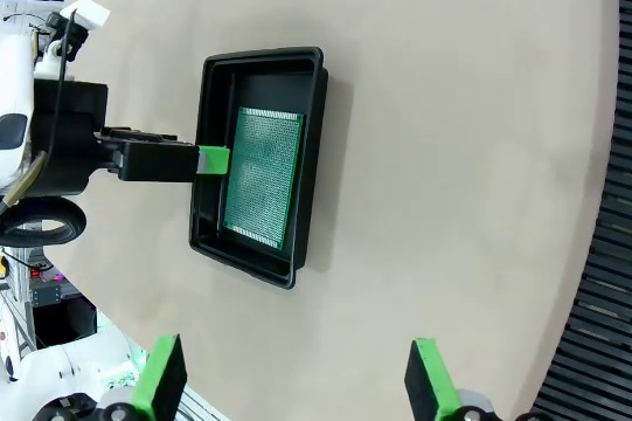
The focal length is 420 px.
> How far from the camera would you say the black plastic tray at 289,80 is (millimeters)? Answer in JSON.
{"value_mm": 349}
